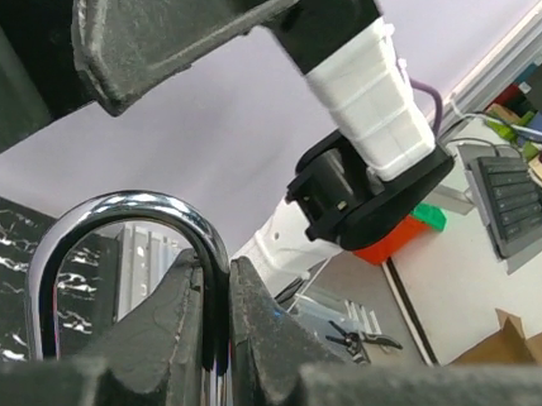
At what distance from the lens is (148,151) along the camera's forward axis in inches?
30.93

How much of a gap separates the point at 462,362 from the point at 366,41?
2.298m

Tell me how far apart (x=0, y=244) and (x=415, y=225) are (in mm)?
2511

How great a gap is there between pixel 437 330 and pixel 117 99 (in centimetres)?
276.1

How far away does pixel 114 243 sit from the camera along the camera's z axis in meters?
0.844

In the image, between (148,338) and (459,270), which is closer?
(148,338)

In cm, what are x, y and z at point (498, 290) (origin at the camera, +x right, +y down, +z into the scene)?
(101.2, 39.0, 254.4)

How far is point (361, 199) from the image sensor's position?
0.489 meters

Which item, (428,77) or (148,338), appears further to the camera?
(428,77)

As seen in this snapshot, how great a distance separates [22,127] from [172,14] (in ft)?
0.296

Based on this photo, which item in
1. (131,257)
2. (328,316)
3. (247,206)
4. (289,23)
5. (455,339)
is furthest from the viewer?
(455,339)

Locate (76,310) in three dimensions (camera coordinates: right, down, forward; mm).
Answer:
(-257, 142, 705)

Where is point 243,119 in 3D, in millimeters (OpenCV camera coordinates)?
(-40, -119, 780)

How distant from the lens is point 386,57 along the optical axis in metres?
0.357

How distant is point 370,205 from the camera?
1.585 feet

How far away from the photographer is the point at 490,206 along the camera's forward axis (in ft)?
2.539

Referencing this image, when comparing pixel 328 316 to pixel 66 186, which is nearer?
pixel 66 186

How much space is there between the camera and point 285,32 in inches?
12.21

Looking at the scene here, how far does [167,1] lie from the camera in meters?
0.124

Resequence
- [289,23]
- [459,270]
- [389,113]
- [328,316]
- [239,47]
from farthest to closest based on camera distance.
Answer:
[459,270], [328,316], [239,47], [389,113], [289,23]

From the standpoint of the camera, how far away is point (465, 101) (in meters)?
0.792

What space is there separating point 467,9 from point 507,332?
1779 millimetres
